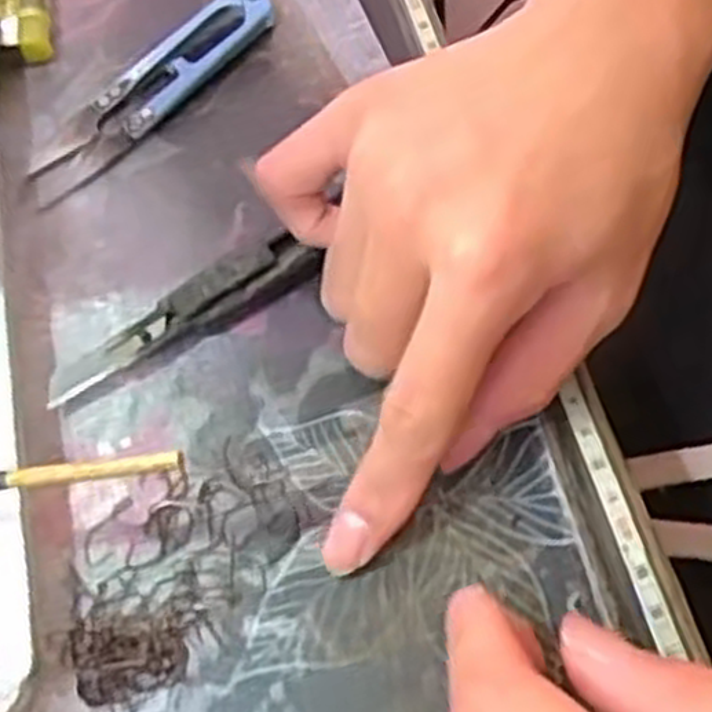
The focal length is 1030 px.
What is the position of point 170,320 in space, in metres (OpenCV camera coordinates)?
(-0.051, -0.011, 0.300)

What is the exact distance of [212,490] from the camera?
28.8 cm

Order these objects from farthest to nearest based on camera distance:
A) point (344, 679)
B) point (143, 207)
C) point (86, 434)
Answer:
point (143, 207), point (86, 434), point (344, 679)

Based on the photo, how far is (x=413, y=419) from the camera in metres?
0.25

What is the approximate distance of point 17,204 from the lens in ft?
1.08

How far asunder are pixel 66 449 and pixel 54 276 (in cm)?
5.4

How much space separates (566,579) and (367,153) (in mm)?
120

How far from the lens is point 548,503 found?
0.917 ft

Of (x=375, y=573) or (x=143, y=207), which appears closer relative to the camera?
(x=375, y=573)

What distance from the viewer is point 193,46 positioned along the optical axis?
1.157ft

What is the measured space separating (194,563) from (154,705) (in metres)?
0.03

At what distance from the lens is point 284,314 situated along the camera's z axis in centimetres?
30.9

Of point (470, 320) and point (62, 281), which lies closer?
point (470, 320)

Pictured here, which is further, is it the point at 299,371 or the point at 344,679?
the point at 299,371

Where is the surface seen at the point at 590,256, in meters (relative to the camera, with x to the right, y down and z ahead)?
(0.058, -0.025, 0.252)

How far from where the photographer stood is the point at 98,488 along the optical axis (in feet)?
0.95

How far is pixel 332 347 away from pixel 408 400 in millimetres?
55

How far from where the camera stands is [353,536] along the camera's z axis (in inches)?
10.61

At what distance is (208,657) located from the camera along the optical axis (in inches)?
10.62

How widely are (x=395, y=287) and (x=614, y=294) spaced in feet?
0.19

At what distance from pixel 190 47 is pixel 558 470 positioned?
0.19 meters

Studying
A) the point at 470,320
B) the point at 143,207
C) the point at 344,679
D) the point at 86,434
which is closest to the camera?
the point at 470,320

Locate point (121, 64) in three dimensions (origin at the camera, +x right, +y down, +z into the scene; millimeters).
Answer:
(-79, -99, 350)
